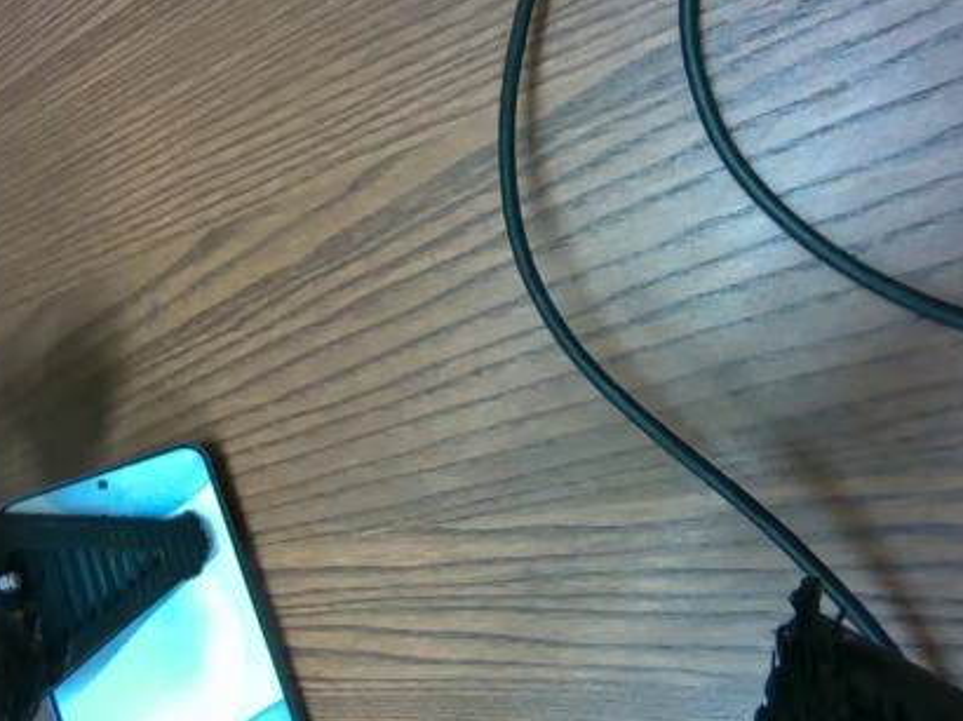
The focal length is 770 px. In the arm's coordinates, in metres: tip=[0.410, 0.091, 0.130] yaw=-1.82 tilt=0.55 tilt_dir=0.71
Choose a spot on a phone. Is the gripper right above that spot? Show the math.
Phone: pixel (179, 715)
Where the gripper would land: (633, 439)
Gap right in the picture ≈ -0.168 m
Gap up in the picture ≈ -0.125 m
Picture right, in the arm's axes = (cos(yaw), sin(yaw)) = (cos(-1.82), sin(-1.82)) = (-0.247, -0.969)
Picture up, in the arm's axes = (-sin(yaw), cos(yaw)) = (0.969, -0.247)
Move = gap right · picture right + gap up · picture up = -0.168 · (-0.247, -0.969) + (-0.125) · (0.969, -0.247) = (-0.080, 0.194) m
Goal = tip + move = (0.410, 0.091) + (-0.080, 0.194) = (0.330, 0.285) m
Distance to move = √((-0.080)² + 0.194²) = 0.210 m
Lined up (within 0.02 m)? 0.210 ≥ 0.02, so no
